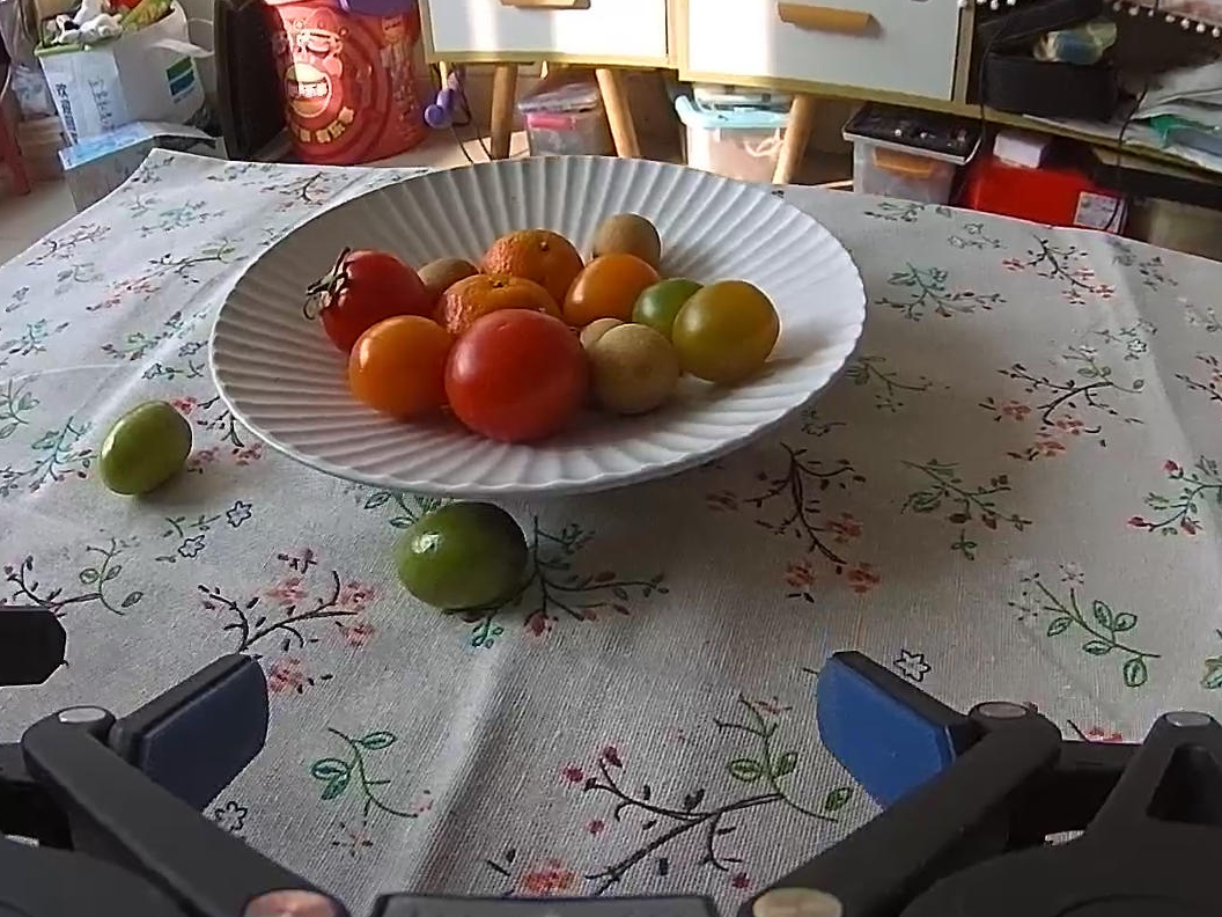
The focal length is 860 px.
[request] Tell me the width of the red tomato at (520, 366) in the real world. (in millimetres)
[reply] 38 millimetres
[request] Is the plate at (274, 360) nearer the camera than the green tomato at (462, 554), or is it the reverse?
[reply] the green tomato
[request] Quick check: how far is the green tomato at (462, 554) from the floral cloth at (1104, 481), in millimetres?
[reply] 196 millimetres
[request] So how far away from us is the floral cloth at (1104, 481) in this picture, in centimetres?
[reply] 22.8 centimetres
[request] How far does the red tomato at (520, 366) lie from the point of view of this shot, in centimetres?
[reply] 22.5 centimetres
